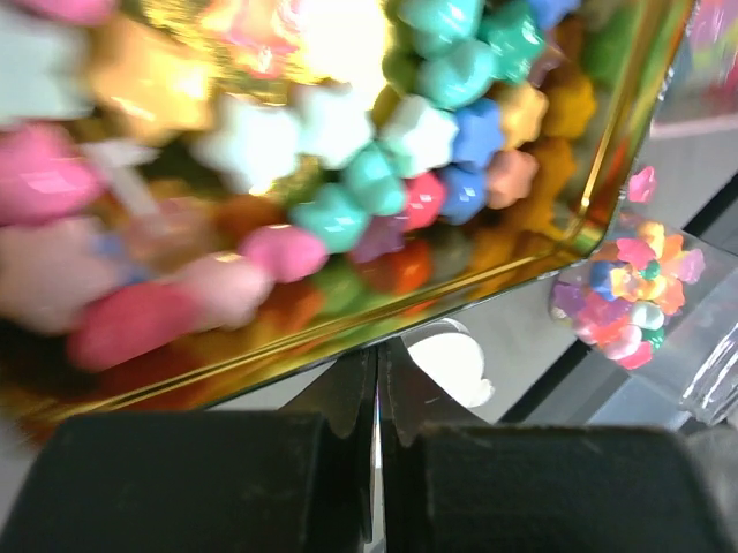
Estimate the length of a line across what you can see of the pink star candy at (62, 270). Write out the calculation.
Physical size ≈ 2.7 cm
Edge pixels: (62, 219), (62, 332)
Size in the image = 332 − 219 = 113 px
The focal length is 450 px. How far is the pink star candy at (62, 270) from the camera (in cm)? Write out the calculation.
Distance from the camera = focal length × physical size ÷ size in the image = 450 × 2.7 ÷ 113 = 10.8 cm
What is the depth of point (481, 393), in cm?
28.7
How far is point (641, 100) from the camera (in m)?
0.13
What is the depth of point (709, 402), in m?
0.22
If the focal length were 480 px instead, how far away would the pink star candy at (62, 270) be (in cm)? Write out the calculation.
Distance from the camera = focal length × physical size ÷ size in the image = 480 × 2.7 ÷ 113 = 11.5 cm
